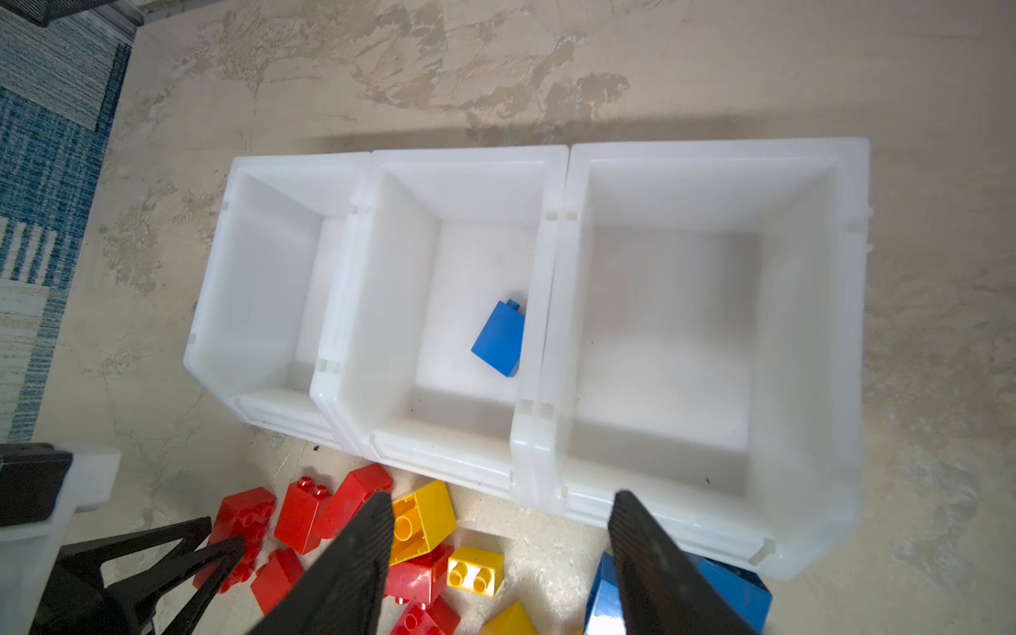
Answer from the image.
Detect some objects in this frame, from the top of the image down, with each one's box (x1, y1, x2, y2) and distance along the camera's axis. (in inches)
- white plastic bin: [536, 139, 869, 578]; 8.5 in
- white plastic bin: [311, 146, 568, 497]; 11.1 in
- white plastic bin: [184, 153, 370, 452]; 11.6 in
- blue toy brick: [471, 300, 524, 377]; 9.5 in
- red toy brick: [312, 464, 393, 539]; 9.6 in
- red toy brick: [274, 477, 331, 555]; 10.7 in
- yellow toy brick: [390, 481, 457, 565]; 8.5 in
- red toy brick: [385, 544, 454, 609]; 8.7 in
- yellow toy brick: [447, 547, 504, 597]; 8.7 in
- red toy brick: [251, 549, 304, 615]; 10.6 in
- blue toy brick: [583, 552, 625, 635]; 7.4 in

